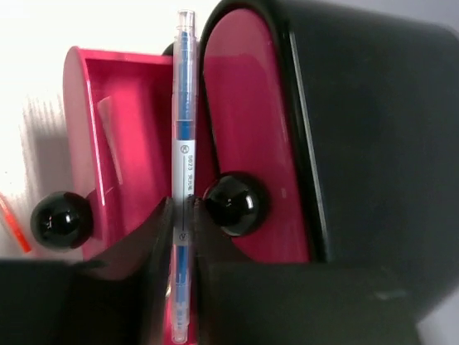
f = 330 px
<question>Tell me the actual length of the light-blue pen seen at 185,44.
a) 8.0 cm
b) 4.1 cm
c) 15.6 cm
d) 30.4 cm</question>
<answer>c)</answer>
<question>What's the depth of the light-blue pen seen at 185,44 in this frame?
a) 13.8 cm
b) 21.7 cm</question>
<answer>a)</answer>
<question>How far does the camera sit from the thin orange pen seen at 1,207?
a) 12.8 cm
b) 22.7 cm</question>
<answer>b)</answer>
